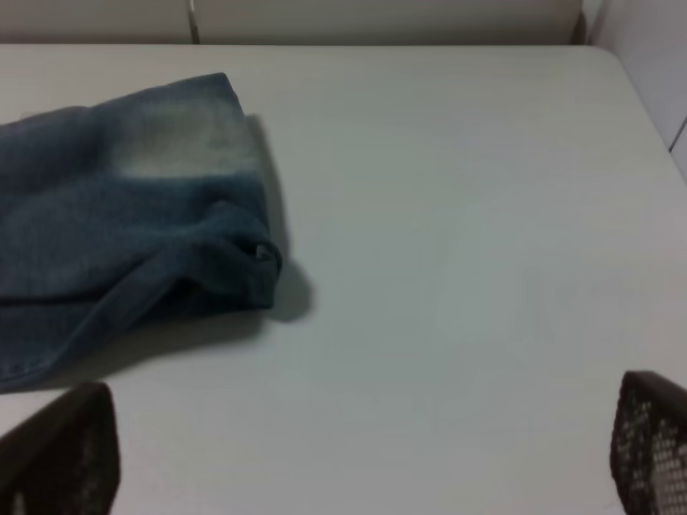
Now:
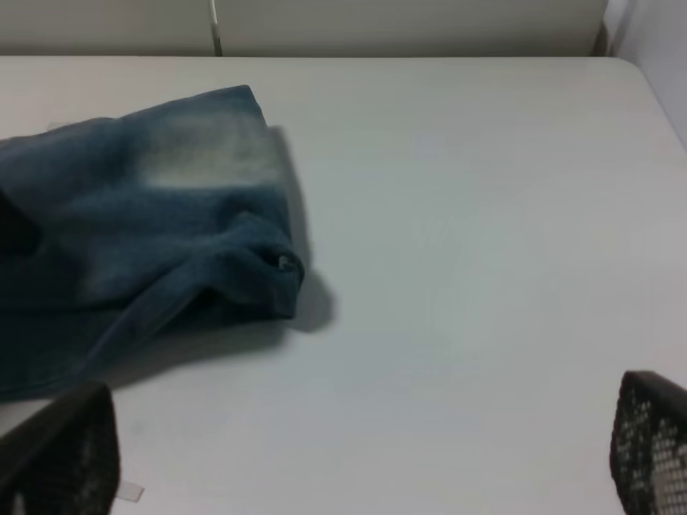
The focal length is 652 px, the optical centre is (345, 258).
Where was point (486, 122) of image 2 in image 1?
[466, 111]
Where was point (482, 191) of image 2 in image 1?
[461, 180]
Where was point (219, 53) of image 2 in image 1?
[196, 41]
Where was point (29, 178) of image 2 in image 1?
[0, 168]
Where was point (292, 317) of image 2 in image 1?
[270, 306]
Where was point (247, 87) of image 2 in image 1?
[223, 75]
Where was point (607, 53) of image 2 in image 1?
[586, 41]
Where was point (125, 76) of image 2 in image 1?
[99, 65]
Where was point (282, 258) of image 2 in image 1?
[260, 247]
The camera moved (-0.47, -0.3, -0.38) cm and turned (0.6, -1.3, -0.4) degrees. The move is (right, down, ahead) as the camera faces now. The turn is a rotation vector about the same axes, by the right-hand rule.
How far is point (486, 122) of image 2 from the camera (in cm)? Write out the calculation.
In image 1: (466, 111)
Lens distortion: small
Without the rotation = (466, 111) rotated by (-0.6, 1.3, 0.4) degrees = (482, 118)
Disparity in x = 482 - 486 = -4 px, too small to triangulate
Estimated depth: about 61.8 cm
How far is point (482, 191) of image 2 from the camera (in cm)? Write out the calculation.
In image 1: (461, 180)
Lens distortion: small
Without the rotation = (461, 180) rotated by (-0.6, 1.3, 0.4) degrees = (477, 187)
Disparity in x = 477 - 482 = -5 px, too small to triangulate
Estimated depth: about 55.7 cm
